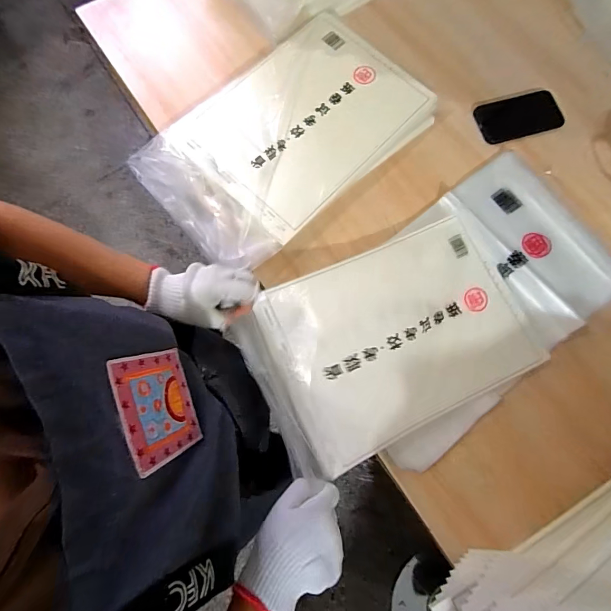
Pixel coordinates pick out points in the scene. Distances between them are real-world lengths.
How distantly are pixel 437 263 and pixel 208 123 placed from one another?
0.435 m

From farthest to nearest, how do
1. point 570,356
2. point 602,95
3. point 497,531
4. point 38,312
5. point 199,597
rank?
point 602,95
point 570,356
point 497,531
point 199,597
point 38,312

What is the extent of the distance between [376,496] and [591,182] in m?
1.087

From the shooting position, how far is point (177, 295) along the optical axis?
1.456 feet

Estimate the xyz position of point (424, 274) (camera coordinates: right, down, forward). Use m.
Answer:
(0.184, -0.048, 0.575)

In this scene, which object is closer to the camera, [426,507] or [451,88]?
[426,507]

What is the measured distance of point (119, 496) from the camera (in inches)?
8.93

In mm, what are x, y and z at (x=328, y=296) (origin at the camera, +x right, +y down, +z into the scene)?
(34, -13, 548)

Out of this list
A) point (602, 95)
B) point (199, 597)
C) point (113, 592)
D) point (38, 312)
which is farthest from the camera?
point (602, 95)

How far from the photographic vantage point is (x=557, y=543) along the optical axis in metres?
0.415

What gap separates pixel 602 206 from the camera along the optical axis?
622 millimetres

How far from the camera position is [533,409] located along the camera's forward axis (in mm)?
554

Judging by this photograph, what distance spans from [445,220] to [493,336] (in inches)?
7.67

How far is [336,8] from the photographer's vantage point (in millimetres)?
694

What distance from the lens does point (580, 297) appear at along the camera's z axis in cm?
58.2

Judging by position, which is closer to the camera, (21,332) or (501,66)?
(21,332)

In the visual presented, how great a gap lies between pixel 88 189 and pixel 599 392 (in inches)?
68.29

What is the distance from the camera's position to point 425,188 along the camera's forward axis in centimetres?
63.1

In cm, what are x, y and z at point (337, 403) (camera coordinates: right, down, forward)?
(4.5, 13.6, 51.3)

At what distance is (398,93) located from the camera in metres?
0.636

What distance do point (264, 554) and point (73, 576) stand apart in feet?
0.701

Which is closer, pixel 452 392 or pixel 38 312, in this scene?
pixel 38 312

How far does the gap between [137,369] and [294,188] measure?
40.9 centimetres
